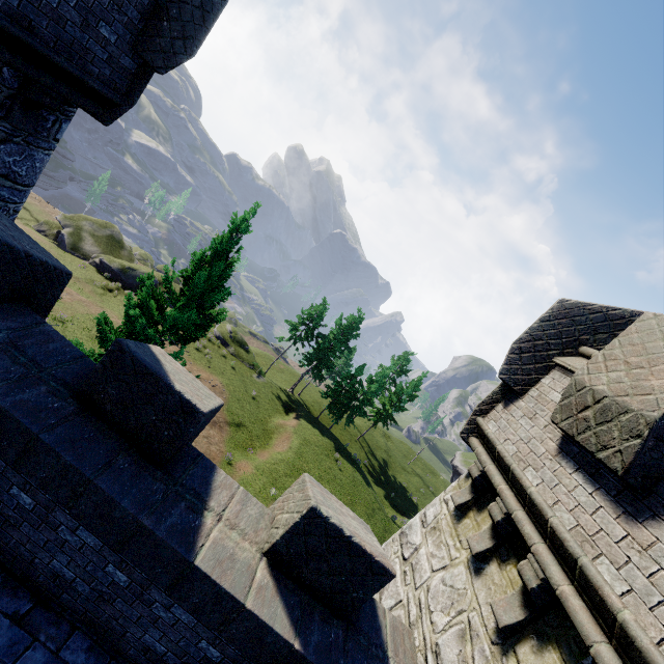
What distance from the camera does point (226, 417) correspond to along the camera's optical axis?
29.1 metres

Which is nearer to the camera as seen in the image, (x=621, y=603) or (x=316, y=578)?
(x=621, y=603)

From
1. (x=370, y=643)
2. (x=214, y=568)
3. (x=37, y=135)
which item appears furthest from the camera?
(x=37, y=135)

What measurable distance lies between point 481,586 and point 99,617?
186 inches

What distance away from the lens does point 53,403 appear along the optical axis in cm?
377

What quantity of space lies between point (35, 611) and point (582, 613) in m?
5.64

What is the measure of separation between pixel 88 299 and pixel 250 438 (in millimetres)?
21329

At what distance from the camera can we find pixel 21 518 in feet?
11.9

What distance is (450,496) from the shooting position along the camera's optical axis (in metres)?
6.01

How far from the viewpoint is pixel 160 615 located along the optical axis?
3.66 meters

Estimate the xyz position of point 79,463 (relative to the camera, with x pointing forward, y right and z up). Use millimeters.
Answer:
(3461, -2634, -1368)

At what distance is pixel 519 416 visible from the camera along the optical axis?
5.56 meters

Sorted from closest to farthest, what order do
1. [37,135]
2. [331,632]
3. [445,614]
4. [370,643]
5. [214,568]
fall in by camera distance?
[214,568], [331,632], [370,643], [445,614], [37,135]

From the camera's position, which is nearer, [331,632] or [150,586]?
[150,586]

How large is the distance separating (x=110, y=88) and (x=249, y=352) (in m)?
36.5

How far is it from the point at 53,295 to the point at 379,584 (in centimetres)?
604

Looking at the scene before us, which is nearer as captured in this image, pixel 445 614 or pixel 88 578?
pixel 88 578

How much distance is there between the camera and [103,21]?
4969 mm

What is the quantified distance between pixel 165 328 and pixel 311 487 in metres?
7.81

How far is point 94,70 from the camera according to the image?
535cm

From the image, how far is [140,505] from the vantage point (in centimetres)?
356

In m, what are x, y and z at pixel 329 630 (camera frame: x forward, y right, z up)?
(3.95, -0.03, -3.55)

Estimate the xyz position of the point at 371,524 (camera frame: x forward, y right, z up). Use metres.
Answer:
(27.88, 3.35, -16.16)
